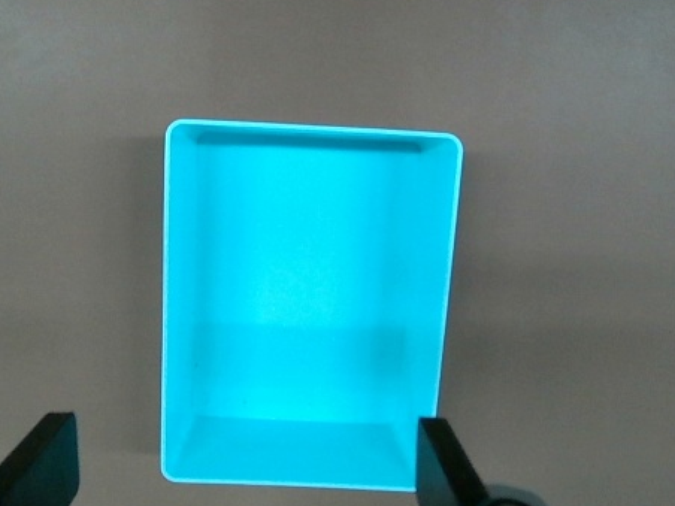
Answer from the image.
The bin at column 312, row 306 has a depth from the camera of 55.4 cm.
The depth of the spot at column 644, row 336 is 58.5 cm.
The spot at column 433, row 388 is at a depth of 49.8 cm.
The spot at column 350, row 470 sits 51.8 cm from the camera.
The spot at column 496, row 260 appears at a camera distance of 55.8 cm.
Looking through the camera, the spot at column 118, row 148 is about 50.5 cm away.
